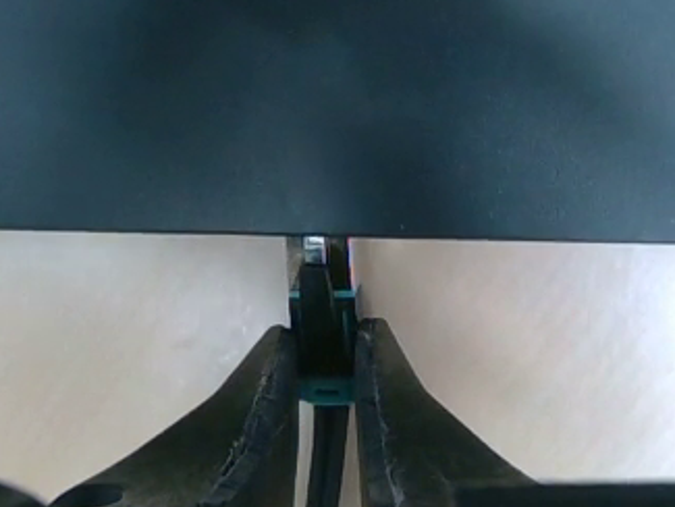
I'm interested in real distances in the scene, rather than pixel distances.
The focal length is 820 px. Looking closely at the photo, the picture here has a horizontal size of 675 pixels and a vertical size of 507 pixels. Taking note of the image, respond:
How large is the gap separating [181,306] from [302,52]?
0.057 metres

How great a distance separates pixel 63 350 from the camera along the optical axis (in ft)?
0.521

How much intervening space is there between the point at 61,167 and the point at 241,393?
0.049 metres

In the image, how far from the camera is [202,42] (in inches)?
4.77

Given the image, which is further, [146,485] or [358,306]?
[358,306]

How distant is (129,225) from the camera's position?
12.8 cm

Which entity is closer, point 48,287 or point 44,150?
point 44,150

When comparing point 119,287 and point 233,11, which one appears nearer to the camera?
point 233,11

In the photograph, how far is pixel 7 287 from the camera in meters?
0.159

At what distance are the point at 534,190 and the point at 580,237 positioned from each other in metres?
0.010

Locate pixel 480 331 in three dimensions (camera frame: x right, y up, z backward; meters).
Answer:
(0.025, -0.014, -0.145)

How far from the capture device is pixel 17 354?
16.0 cm

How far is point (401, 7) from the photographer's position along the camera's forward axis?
0.386 ft

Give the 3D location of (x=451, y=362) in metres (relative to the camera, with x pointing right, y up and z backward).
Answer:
(0.020, -0.019, -0.147)

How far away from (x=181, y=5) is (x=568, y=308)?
81mm

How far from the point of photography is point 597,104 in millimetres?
118

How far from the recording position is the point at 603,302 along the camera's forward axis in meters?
0.141

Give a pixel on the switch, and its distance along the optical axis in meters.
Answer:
[322, 331], 0.140 meters
